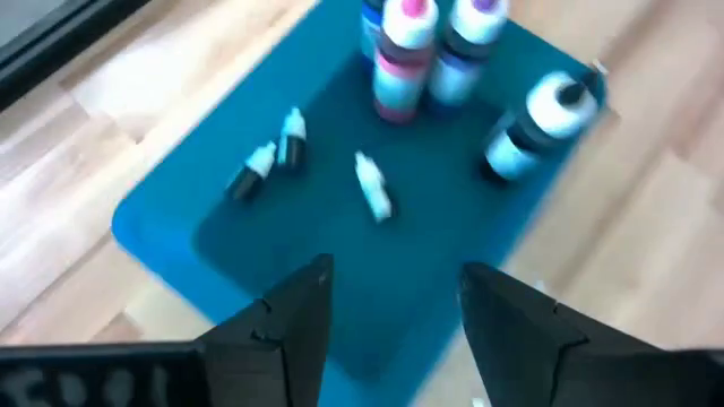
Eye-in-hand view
Camera distance of the pale vial (centimetres)? A rough figure will do. 27 cm.
Determine whether the gripper is lined up with the pale vial to a tolerance of 1 cm. Yes or no? No.
